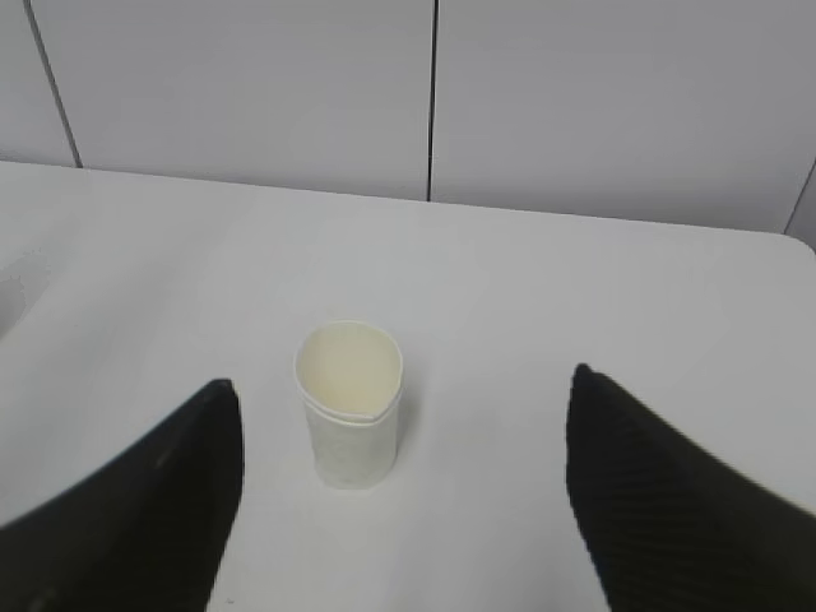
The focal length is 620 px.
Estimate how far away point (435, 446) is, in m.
0.429
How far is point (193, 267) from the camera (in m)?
0.577
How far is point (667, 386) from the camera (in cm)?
47.3
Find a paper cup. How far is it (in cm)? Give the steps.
Pixel: (347, 362)
Edge pixels: (348, 321), (348, 487)
Size in pixels = 487 − 321 = 166 px
Physical size ≈ 10.4 cm
Depth = focal length × physical size ÷ size in pixels = 620 × 10.4 ÷ 166 = 38.8 cm
